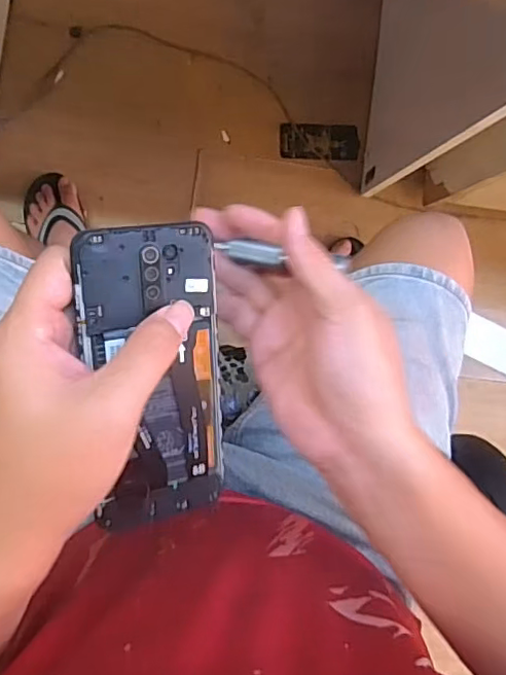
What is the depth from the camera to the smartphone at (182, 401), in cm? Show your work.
Edge pixels: (140, 226), (160, 519)
Actual span across the line of sight ≈ 15.3 cm
Apparent span = sqrt((160 - 140)^2 + (519 - 226)^2) = 294 px
Focal length ≈ 580 px
Distance from the camera = focal length * actual span / apparent span = 580 * 15.3 / 294 = 30.2 cm
